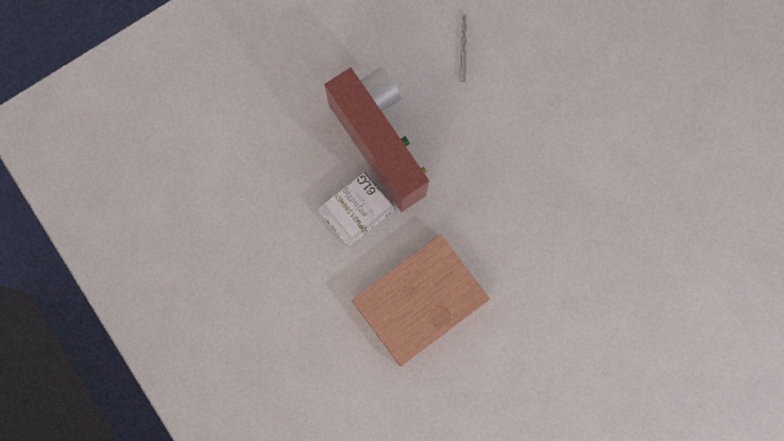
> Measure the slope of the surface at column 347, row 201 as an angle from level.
0 degrees
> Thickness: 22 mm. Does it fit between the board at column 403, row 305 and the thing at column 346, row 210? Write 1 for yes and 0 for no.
1
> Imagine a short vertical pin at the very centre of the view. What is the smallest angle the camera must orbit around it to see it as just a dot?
9 degrees
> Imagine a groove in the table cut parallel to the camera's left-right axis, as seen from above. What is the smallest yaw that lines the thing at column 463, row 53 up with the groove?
88 degrees
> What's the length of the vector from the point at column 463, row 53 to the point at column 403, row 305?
269 mm
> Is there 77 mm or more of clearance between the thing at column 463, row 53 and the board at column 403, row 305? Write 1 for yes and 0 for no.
1
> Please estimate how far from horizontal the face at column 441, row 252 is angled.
0 degrees
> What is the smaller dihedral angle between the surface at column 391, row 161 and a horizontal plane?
0 degrees
